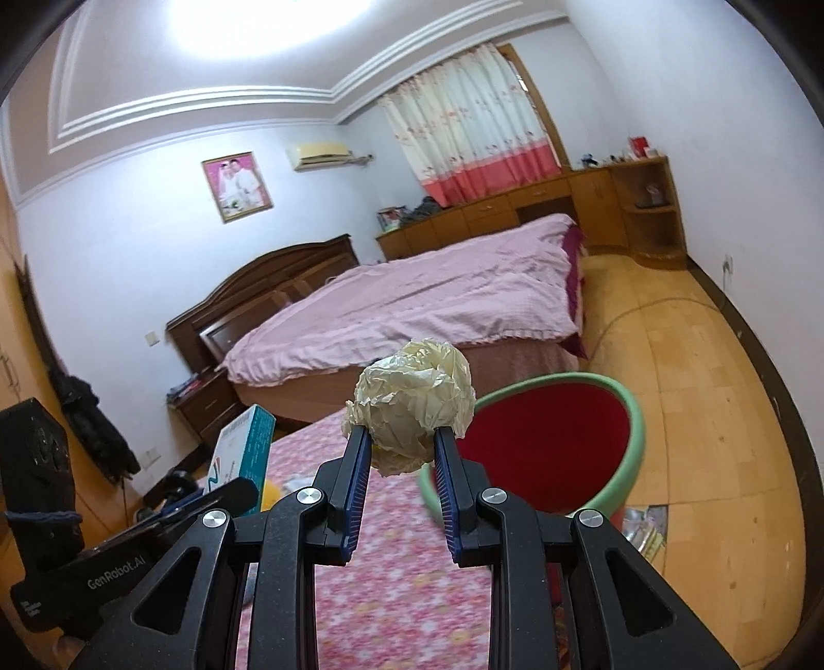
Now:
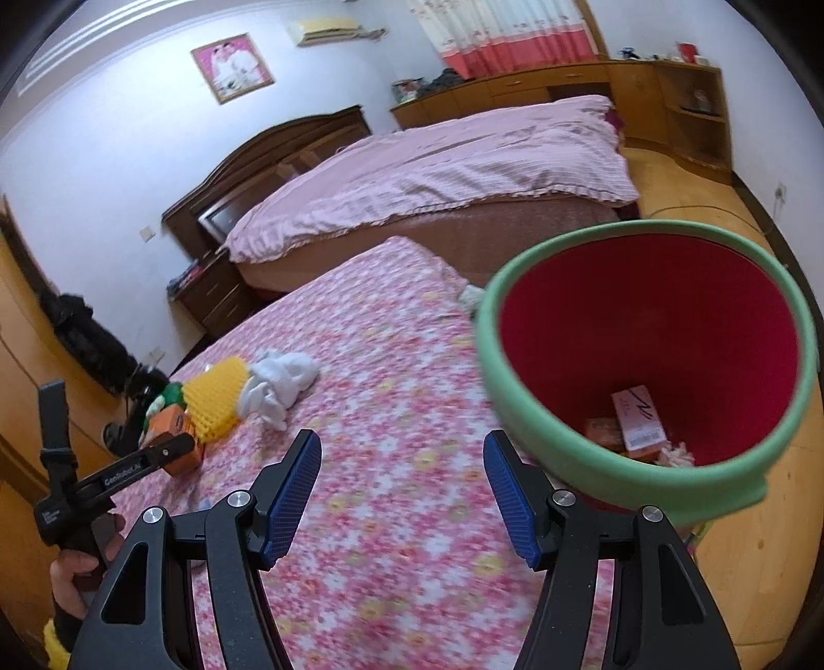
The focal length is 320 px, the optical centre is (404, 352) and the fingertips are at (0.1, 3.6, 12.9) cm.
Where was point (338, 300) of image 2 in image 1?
[337, 442]
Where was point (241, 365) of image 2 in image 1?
[268, 481]
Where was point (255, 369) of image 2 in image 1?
[287, 486]
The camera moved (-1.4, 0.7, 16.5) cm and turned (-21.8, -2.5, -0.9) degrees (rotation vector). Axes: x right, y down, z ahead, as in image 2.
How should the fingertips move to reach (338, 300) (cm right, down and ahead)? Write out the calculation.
In image 1: (337, 442)
Lens distortion: too large to triangulate
Depth ≈ 35.1 cm
Right of the camera ≈ -7.5 cm
Down from the camera ≈ -5.9 cm
From the fingertips = (right, down, depth) − fingertips = (-7.5, -5.9, 35.1) − (0.1, 3.6, 12.9) = (-7.6, -9.5, 22.2) cm
Would the fingertips close on that exact spot? no
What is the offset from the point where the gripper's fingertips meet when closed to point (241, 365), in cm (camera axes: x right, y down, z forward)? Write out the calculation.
In image 1: (268, 481)
Lens distortion: too large to triangulate
Depth ≈ 30.2 cm
Right of the camera ≈ -17.1 cm
Down from the camera ≈ 1.3 cm
From the fingertips = (right, down, depth) − fingertips = (-17.1, 1.3, 30.2) − (0.1, 3.6, 12.9) = (-17.2, -2.3, 17.3) cm
Would the fingertips close on that exact spot? no
